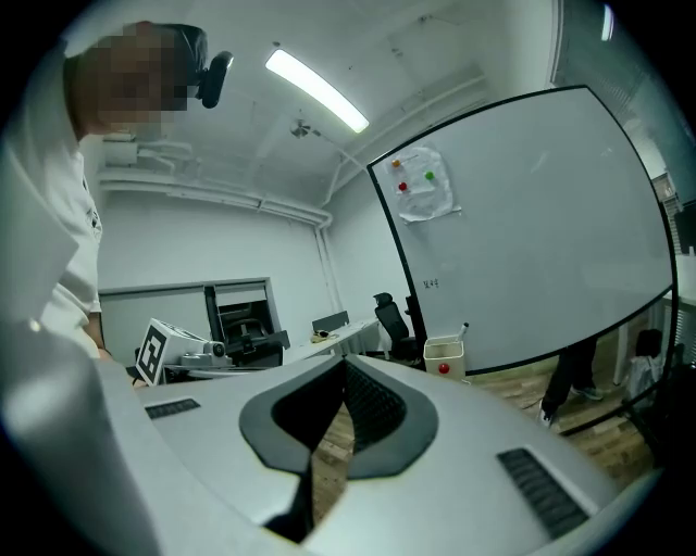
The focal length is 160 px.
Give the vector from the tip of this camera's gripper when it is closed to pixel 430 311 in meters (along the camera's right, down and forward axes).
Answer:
(0.293, 0.070, 0.424)

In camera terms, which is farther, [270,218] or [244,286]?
[270,218]

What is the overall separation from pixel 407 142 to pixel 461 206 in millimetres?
342

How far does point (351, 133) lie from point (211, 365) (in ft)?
9.956

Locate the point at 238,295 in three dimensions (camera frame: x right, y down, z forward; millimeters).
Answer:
(-1457, 267, 1952)

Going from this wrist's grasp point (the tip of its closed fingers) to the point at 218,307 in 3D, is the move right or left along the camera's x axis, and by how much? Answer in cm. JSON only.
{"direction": "left", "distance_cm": 160.3}

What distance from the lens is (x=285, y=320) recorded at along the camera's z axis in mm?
2217

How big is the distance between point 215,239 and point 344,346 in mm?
2543

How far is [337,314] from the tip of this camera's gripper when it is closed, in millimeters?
2710

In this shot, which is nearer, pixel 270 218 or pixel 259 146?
pixel 259 146

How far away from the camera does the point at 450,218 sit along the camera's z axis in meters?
0.476

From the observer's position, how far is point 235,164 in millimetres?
1906

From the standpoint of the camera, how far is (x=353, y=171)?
2.670 meters

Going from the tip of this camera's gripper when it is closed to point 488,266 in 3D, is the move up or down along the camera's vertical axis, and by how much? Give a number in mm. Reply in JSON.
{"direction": "up", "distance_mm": 82}

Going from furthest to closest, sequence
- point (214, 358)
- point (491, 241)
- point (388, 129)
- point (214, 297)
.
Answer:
point (388, 129) > point (214, 297) > point (491, 241) > point (214, 358)

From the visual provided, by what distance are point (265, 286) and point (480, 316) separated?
2451mm

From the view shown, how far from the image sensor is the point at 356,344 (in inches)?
110.23

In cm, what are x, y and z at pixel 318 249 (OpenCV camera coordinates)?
(-57.4, -51.8, 310.9)

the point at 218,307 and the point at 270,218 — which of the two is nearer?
the point at 218,307

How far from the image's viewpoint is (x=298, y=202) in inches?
98.44

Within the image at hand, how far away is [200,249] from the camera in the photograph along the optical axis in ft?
5.329

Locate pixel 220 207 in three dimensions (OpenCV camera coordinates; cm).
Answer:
(-179.6, -96.1, 187.3)

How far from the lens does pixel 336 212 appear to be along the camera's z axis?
3.151 metres

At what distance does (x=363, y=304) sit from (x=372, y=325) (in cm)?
45.0

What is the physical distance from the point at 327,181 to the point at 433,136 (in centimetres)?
297.0

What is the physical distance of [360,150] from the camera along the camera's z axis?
2354mm

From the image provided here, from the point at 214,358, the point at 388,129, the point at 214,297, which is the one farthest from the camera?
the point at 388,129
